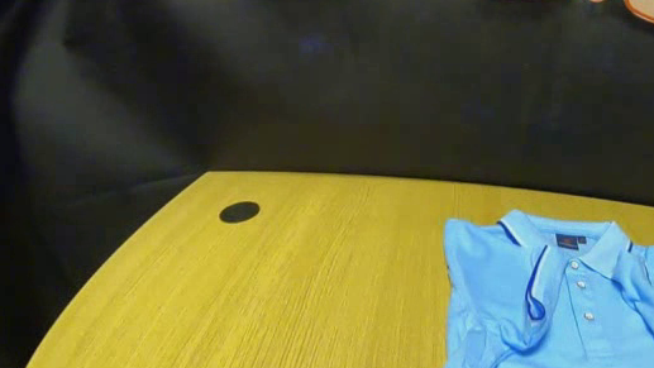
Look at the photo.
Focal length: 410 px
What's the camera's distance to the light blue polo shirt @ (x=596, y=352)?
23.4 cm.
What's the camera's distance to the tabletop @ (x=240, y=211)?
51.9 cm.
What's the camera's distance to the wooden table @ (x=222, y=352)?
30.0 cm.
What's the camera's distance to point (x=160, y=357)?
30.2 cm.
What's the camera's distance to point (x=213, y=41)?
53.0 cm.
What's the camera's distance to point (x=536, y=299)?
29.0 cm.
